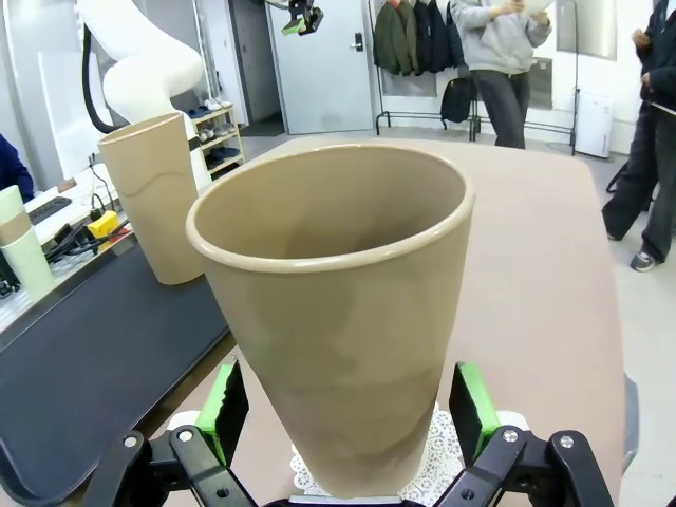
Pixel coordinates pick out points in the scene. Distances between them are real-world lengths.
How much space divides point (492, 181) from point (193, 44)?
11.336 ft

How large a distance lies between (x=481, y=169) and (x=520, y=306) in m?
0.308

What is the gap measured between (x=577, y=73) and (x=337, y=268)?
4.030 meters

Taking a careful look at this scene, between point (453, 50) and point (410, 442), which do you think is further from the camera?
point (453, 50)

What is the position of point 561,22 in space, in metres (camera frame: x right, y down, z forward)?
(2.043, -2.235, 2.630)

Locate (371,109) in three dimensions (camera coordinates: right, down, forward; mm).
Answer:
(336, -1700, 3984)

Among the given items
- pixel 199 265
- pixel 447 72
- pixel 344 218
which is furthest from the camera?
pixel 447 72

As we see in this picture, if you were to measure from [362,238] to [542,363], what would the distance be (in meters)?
0.168

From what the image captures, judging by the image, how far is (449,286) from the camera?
10.4 centimetres

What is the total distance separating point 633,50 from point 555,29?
0.825m

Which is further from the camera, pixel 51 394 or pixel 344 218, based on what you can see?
pixel 51 394

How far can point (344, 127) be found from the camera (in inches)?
166.91

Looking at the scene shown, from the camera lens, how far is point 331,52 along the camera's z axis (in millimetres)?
3771

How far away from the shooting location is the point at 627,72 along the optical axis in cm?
258.5

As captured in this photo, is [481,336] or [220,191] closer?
[220,191]

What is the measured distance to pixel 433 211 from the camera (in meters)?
0.135

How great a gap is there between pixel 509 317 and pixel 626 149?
4052 millimetres

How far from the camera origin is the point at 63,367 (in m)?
0.275

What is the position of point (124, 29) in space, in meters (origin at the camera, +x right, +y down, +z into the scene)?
(-0.426, -0.462, 0.569)

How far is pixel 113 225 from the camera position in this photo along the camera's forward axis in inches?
30.17

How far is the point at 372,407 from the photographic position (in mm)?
113

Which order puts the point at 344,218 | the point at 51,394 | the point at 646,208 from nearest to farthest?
1. the point at 344,218
2. the point at 51,394
3. the point at 646,208

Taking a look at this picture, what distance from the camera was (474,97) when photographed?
135.73 inches
